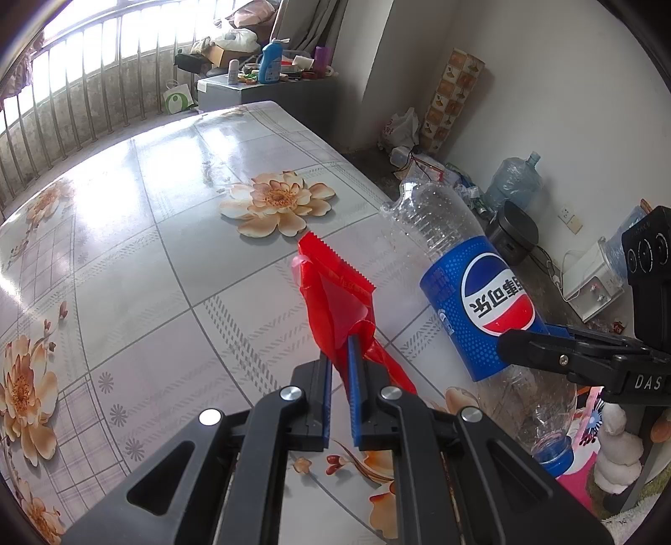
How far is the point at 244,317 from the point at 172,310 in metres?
0.053

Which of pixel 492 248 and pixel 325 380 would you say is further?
pixel 492 248

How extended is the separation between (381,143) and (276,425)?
5.131 ft

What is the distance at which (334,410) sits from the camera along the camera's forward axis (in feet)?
0.465

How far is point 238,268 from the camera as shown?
18.2 cm

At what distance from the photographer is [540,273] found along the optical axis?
1.115m

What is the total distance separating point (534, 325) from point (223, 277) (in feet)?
0.678

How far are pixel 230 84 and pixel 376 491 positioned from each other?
3.693ft

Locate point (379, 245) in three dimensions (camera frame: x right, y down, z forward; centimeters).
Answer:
(3.9, -3.4, 22.6)

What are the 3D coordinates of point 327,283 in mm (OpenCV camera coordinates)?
(-4, 0, 130)

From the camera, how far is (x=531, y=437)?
0.469 ft

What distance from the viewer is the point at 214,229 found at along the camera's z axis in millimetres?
198

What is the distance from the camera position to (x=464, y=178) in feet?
4.399

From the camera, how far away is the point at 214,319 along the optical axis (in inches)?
6.14

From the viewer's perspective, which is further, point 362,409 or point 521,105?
point 521,105

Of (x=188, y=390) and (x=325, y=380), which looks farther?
(x=188, y=390)

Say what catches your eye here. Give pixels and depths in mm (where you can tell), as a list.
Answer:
- large water jug [515,180]
- crumpled red plastic wrapper [332,289]: 129 mm
- floral table [146,252]: 171 mm
- grey cabinet [268,87]: 729 mm
- clear Pepsi bottle [474,302]

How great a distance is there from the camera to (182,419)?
115 millimetres
